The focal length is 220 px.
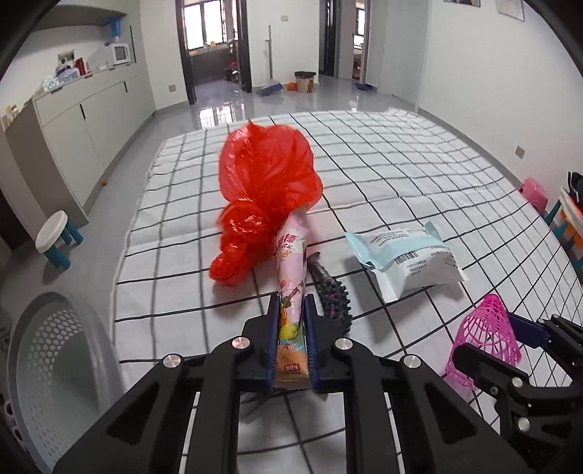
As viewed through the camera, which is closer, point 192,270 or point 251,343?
point 251,343

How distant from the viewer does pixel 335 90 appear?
8.087 ft

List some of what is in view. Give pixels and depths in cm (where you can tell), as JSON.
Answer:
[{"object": "long pink snack wrapper", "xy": [292, 270], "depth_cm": 12.6}, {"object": "small white stool", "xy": [55, 233]}, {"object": "red plastic bag", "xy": [268, 189], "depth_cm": 16.3}, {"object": "checked cloth", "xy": [400, 164], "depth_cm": 31.2}, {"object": "pale perforated basket", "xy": [55, 368]}]

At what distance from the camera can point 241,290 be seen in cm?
17.7

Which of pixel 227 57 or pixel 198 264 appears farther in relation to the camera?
pixel 227 57

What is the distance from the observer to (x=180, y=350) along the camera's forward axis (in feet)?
0.47

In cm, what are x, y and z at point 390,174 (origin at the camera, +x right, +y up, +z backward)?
(14.0, 9.9, -28.6)

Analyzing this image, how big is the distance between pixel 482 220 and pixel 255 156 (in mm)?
312

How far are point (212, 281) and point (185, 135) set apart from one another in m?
0.38

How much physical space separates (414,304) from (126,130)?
2302 mm

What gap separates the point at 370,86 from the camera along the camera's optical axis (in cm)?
268.9

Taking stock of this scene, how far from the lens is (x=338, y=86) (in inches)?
106.84

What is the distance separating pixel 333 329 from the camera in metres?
0.09

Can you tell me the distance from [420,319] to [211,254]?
0.20 m

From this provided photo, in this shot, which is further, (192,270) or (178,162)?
(178,162)

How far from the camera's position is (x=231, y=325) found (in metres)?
0.16

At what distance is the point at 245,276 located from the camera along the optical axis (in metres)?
0.19

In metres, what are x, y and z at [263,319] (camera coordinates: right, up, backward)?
(-0.013, -0.034, -0.098)
